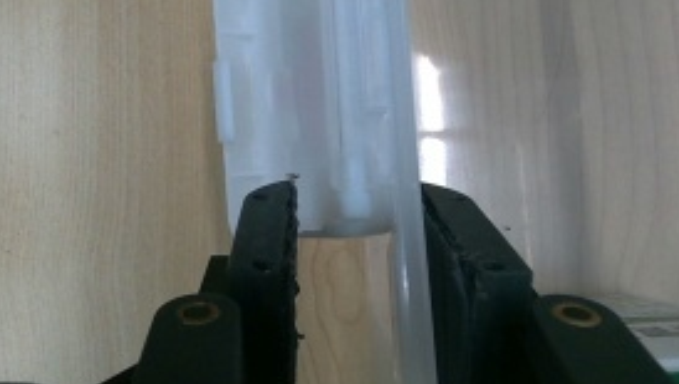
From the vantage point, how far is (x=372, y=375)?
0.583 ft

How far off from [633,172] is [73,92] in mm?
191

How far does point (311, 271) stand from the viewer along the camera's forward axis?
0.178m

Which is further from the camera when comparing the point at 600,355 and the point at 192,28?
the point at 192,28

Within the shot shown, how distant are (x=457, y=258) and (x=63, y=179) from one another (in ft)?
0.479

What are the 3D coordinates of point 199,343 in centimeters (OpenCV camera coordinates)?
(-1.7, 1.9, 6.5)

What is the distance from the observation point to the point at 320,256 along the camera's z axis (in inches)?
7.03

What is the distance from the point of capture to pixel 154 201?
0.176 metres

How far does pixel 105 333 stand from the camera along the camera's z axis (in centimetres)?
17.2

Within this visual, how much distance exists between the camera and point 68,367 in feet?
0.561

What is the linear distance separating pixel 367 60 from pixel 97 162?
13.2 centimetres

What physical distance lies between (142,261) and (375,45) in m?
0.129

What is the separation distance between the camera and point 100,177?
0.575 feet

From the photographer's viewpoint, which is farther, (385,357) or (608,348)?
(385,357)

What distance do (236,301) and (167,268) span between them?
0.109 meters

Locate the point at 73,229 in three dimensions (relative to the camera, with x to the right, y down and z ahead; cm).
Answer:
(-8.9, 1.2, 17.4)

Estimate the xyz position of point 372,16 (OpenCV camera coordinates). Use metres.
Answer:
(0.005, -0.024, 0.075)

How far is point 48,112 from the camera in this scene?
0.175m

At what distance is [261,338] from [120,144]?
0.406 ft

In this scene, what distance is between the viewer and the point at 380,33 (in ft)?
0.247

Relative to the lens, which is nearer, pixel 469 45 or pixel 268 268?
pixel 268 268
